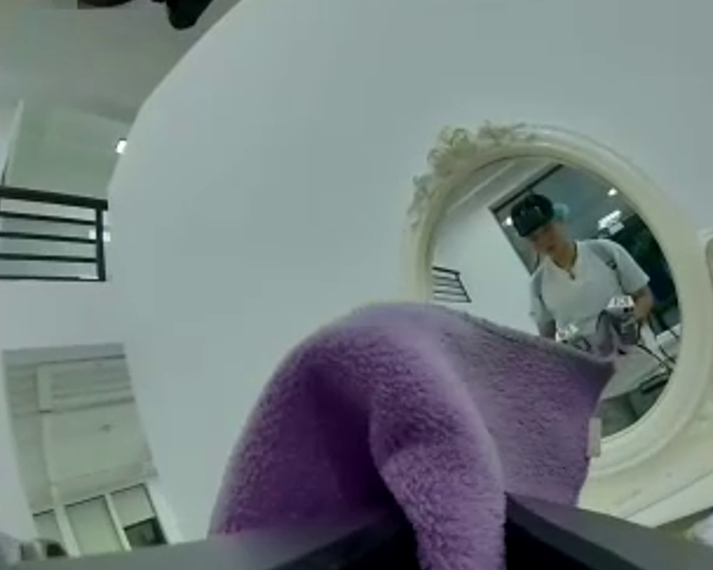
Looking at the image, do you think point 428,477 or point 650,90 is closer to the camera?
point 428,477

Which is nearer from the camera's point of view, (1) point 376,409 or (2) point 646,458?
(1) point 376,409

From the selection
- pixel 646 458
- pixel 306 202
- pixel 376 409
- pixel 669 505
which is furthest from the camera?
pixel 306 202

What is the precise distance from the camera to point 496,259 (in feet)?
2.168

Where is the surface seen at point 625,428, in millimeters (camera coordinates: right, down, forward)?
(448, 246, 458)

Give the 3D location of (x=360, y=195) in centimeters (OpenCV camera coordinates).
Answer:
(0.4, -20.8, 84.5)

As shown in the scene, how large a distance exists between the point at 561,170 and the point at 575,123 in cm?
9.0

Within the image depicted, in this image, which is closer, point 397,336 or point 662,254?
point 397,336

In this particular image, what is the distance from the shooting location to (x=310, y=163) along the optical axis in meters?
0.970

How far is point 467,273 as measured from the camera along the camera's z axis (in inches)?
27.56

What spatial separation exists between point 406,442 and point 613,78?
720 mm

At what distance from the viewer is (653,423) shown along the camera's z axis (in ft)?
1.344

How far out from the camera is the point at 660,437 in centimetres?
39.3

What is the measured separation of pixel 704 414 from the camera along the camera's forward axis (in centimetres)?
34.8

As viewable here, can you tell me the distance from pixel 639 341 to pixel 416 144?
599mm

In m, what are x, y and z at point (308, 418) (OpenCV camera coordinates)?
(-0.015, 0.039, 0.103)

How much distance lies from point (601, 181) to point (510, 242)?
0.681 feet

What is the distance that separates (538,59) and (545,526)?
0.783m

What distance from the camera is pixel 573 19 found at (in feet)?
1.767

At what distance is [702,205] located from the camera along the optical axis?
1.234 feet

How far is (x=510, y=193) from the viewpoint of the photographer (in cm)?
64.3

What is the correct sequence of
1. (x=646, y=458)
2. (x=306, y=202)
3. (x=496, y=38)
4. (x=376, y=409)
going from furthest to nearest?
1. (x=306, y=202)
2. (x=496, y=38)
3. (x=646, y=458)
4. (x=376, y=409)

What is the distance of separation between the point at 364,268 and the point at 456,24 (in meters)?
0.607
